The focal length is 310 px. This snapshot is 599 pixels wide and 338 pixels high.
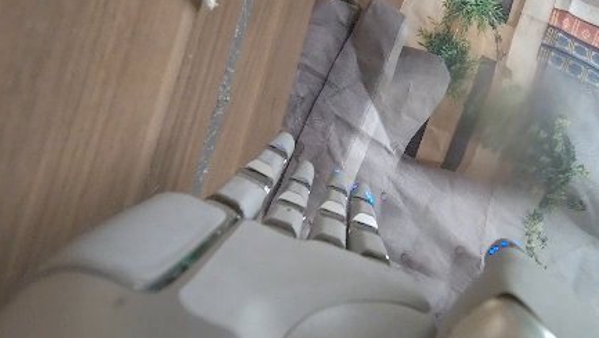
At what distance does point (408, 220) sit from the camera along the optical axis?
51.7 centimetres

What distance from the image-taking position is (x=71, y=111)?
149mm

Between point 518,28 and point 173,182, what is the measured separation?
0.589 metres

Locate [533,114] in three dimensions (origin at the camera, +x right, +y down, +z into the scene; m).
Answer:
(0.405, -0.088, 0.471)

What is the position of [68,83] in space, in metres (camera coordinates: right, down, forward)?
(-0.092, -0.032, 0.144)

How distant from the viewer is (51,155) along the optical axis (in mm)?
146

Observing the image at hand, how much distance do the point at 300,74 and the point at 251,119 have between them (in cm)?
20.3

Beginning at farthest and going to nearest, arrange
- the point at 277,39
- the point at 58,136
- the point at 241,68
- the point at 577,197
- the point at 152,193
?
the point at 577,197 > the point at 277,39 > the point at 241,68 > the point at 152,193 > the point at 58,136

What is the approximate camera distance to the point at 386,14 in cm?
51.3

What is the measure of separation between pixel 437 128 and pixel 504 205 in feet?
0.610

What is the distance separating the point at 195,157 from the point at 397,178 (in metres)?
0.368

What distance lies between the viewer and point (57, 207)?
0.157 metres

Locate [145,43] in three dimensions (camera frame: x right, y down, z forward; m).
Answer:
(-0.079, -0.061, 0.179)

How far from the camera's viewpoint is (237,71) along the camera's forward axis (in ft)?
0.996

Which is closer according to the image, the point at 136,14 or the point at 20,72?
the point at 20,72

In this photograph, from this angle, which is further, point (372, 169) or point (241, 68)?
point (372, 169)

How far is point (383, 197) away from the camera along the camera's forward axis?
1.709 ft

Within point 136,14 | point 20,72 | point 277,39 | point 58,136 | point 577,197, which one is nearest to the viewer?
point 20,72

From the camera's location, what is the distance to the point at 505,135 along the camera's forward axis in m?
0.479

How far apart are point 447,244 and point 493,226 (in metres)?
0.097

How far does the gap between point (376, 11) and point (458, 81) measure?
18.0 cm

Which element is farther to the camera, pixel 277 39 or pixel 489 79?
pixel 489 79

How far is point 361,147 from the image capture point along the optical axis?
0.540 meters
